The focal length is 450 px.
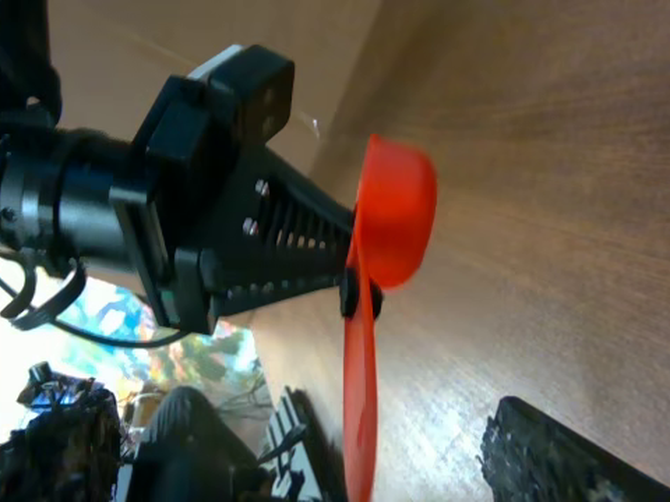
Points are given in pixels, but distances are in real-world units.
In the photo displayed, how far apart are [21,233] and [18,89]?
5.4 centimetres

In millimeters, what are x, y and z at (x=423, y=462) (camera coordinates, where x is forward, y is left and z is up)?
(313, -61, -145)

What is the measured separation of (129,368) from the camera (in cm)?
215.7

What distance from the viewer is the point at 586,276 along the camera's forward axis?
0.253 m

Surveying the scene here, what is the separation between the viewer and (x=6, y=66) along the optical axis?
0.155 m

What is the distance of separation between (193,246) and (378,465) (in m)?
0.273

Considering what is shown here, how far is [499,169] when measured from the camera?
35.3cm

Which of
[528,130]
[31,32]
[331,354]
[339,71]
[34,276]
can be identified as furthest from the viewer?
[339,71]

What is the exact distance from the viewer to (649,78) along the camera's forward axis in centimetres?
26.2

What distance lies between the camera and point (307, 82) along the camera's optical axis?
812 millimetres

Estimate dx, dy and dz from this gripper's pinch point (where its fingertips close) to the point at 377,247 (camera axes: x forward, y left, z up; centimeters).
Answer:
(6.3, -2.0, 3.6)

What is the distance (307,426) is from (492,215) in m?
0.273

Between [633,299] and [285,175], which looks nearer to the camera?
[285,175]

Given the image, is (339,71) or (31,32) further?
(339,71)

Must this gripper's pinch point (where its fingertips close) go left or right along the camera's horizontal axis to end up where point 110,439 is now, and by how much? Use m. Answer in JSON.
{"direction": "left", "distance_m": 0.039}

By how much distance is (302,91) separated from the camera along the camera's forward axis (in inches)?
32.00

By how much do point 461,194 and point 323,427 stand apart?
0.265 meters

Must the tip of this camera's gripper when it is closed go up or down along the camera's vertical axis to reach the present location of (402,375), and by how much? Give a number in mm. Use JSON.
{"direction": "down", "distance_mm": 66}

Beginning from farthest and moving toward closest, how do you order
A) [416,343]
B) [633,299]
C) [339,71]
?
[339,71] → [416,343] → [633,299]

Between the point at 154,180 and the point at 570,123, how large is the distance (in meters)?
0.273

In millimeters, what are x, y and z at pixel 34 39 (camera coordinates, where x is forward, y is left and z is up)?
(161, 112, 79)

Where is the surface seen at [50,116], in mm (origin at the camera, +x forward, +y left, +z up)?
(181, 118, 56)

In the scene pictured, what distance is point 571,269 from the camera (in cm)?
26.3

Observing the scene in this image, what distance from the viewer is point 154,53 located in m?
0.728

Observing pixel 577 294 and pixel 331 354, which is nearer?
pixel 577 294

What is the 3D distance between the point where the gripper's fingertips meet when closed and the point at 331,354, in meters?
0.408

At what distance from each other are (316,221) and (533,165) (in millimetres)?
197
